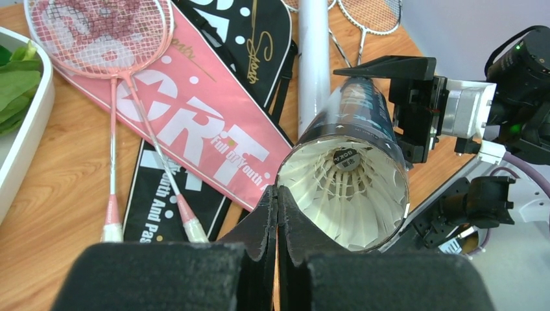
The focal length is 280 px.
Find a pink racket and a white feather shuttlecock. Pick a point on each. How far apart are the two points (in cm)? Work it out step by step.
Pink racket: pixel (104, 37), depth ≈ 48.1 cm
White feather shuttlecock: pixel (350, 194), depth ≈ 16.2 cm
Offset in the image plane ≈ 41.6 cm
Depth offset = 48.1 − 16.2 = 31.9 cm
Straight-line distance = √(offset in the image plane² + depth offset²) = √(41.6² + 31.9²) = 52.4 cm
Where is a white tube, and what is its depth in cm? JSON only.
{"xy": [314, 63], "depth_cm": 55.5}
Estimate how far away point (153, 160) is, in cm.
46.1
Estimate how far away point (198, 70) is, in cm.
51.7
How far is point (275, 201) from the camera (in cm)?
11.9
